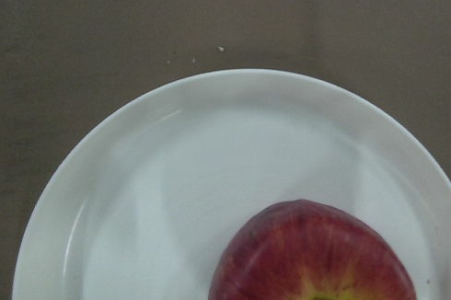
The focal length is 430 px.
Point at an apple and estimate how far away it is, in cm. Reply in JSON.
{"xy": [312, 265], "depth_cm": 13.0}
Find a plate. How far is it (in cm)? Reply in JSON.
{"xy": [156, 182], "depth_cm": 18.2}
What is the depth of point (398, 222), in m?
0.178
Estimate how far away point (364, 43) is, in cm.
19.0
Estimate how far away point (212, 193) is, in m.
0.182
